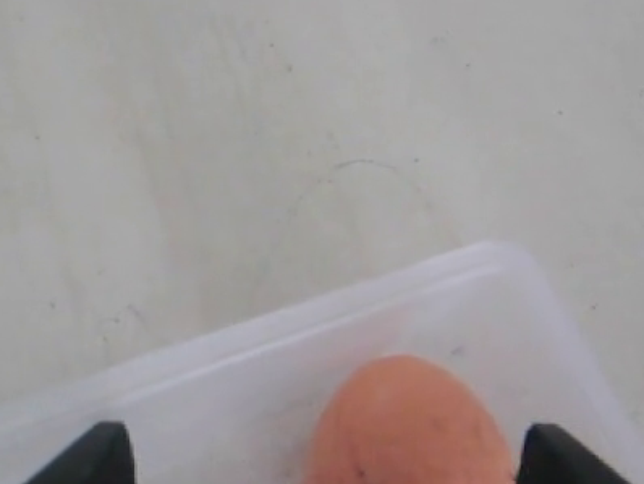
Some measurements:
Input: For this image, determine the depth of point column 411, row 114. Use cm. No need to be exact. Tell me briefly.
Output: The camera is separated from point column 411, row 114 by 25 cm.
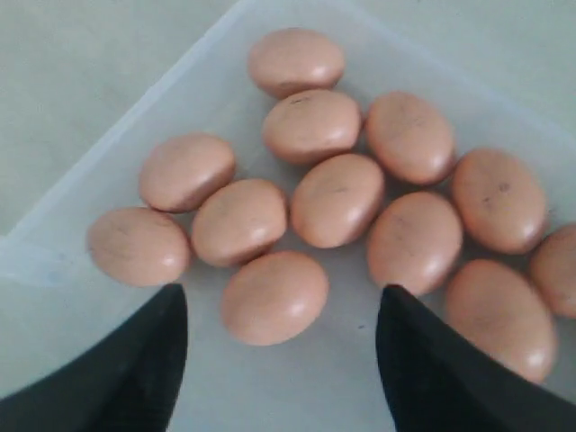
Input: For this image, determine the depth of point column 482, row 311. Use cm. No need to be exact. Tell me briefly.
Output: The camera is separated from point column 482, row 311 by 19 cm.
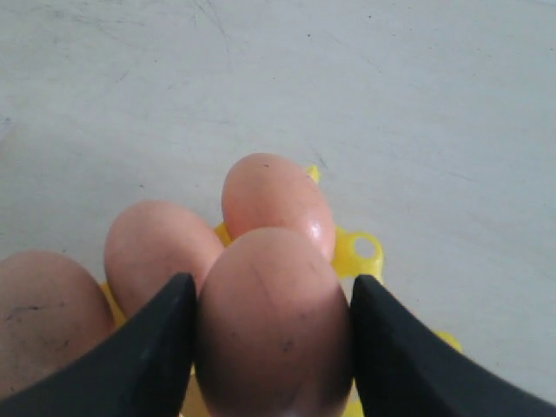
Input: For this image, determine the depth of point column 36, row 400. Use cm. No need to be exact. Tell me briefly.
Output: The camera is separated from point column 36, row 400 by 6 cm.
